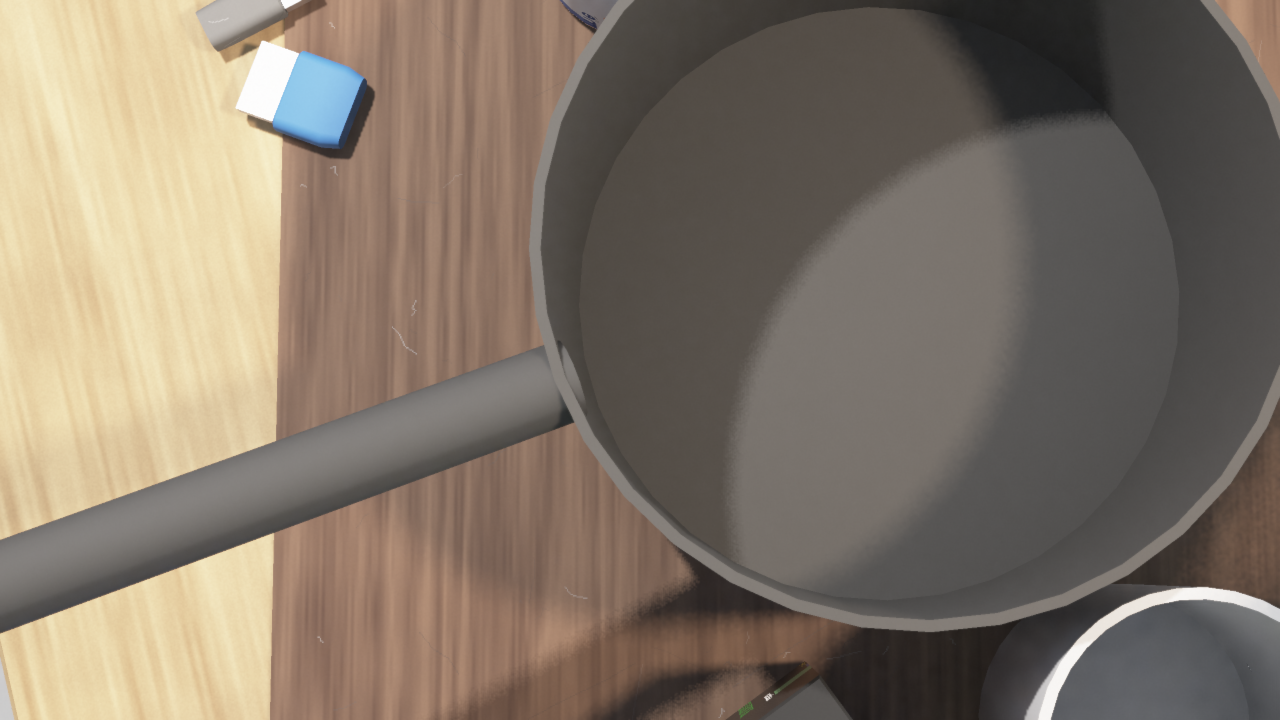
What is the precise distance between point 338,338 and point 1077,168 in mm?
240

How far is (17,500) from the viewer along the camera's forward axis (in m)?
0.61

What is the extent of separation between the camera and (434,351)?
0.61 meters

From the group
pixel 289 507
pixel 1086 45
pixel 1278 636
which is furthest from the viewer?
pixel 1086 45

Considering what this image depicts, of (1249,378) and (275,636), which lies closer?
(1249,378)

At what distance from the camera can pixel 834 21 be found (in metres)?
0.62

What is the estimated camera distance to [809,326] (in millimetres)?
607

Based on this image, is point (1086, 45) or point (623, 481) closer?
point (623, 481)

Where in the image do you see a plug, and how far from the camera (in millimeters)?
(303,95), 613 millimeters

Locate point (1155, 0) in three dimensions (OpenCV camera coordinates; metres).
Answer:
(0.139, -0.097, 0.522)

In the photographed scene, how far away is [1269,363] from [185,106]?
0.34 metres

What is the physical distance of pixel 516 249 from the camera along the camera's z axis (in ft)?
2.02

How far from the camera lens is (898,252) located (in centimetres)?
60.8

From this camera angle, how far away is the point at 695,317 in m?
0.61

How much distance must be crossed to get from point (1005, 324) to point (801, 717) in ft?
0.50

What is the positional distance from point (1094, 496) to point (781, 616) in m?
0.10

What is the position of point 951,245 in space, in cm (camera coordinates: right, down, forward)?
(9.8, -3.6, 60.8)

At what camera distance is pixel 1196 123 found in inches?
21.65
